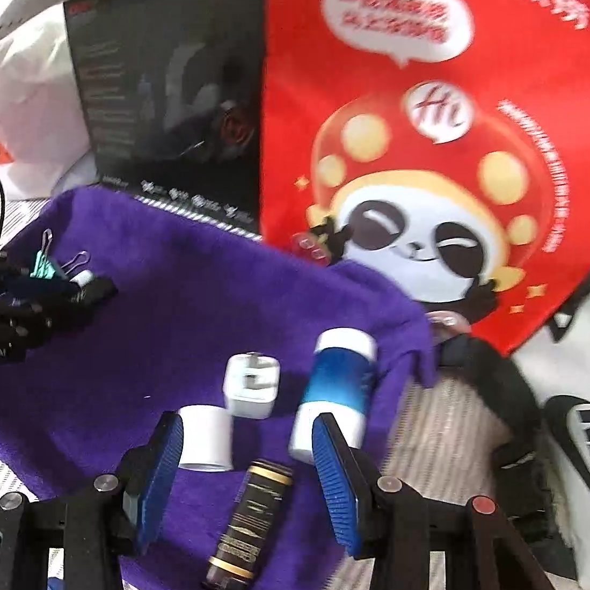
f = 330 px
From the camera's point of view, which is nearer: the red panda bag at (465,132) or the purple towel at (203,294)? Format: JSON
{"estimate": "red panda bag"}

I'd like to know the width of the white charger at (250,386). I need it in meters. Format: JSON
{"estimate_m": 0.029}

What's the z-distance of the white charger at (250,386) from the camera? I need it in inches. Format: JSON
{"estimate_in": 6.7}

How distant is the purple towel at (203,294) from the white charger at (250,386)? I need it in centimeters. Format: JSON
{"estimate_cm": 9.3}

